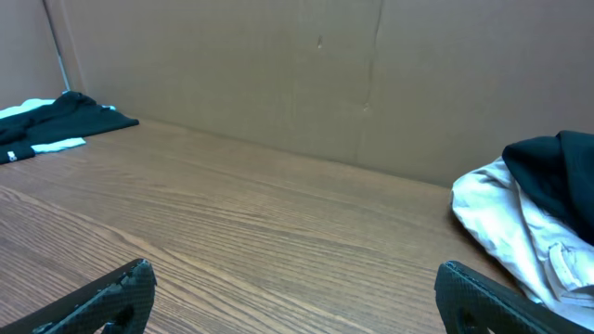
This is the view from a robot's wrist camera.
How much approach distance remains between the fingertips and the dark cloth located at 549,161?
0.263 m ahead.
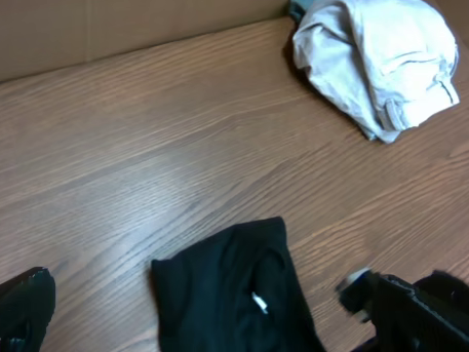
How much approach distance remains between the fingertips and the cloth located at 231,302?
0.248 m ahead.
